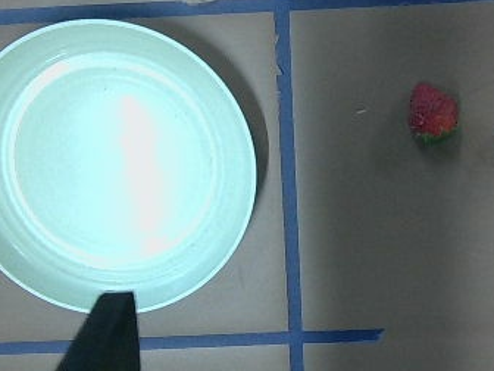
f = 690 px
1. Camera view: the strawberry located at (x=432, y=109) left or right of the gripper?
Right, no doubt.
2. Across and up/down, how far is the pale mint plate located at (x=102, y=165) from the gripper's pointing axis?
Go 14.6 centimetres to the left and 3.8 centimetres down.
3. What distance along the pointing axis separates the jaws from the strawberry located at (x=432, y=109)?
Around 28.0 centimetres to go.
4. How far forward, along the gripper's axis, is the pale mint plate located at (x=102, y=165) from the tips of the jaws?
29.8 centimetres forward.
